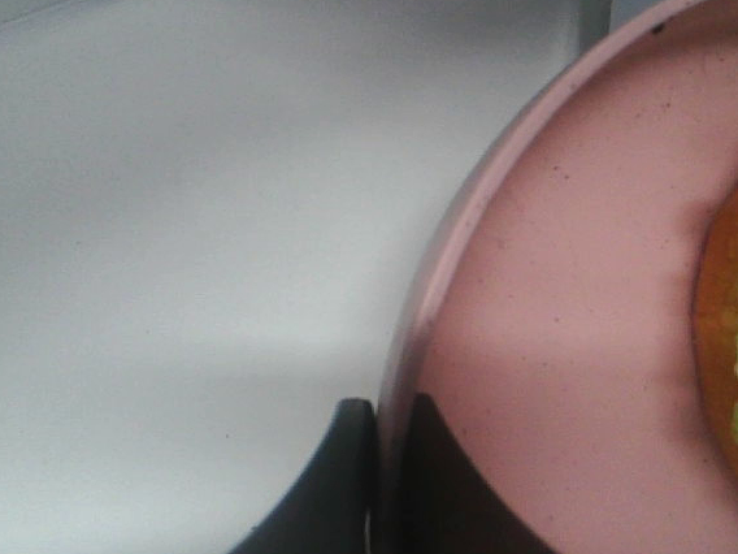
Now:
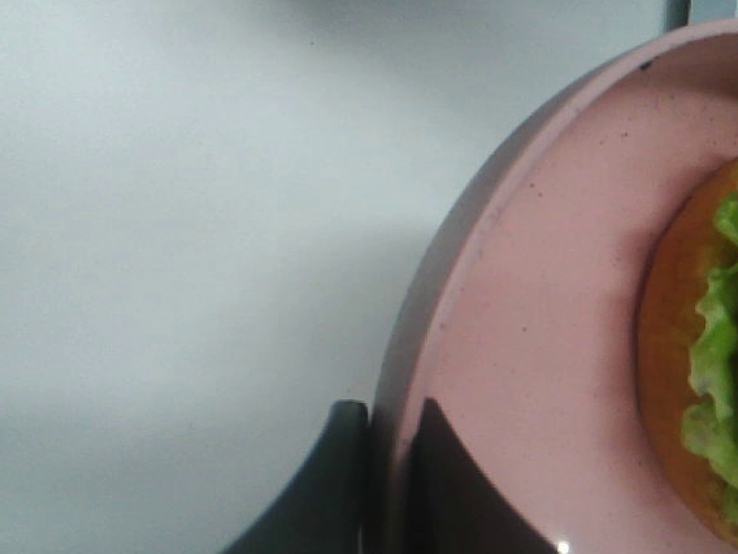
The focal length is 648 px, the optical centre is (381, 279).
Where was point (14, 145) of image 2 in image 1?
out of view
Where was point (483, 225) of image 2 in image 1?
moved
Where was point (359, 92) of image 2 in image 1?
out of view
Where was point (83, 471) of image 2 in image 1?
out of view
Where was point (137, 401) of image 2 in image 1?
out of view
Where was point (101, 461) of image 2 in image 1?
out of view
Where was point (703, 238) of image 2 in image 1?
moved
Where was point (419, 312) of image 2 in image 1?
moved
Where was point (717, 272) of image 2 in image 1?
moved
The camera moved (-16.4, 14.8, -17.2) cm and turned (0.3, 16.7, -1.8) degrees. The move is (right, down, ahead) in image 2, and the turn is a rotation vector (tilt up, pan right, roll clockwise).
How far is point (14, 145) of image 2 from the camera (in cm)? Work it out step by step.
Same point in image 1: out of view, so can't triangulate
Depth by eye ~ 21.6 cm
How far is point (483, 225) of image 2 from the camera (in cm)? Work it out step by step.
Same point in image 1: it moved, so can't triangulate
Depth by eye ~ 9.5 cm
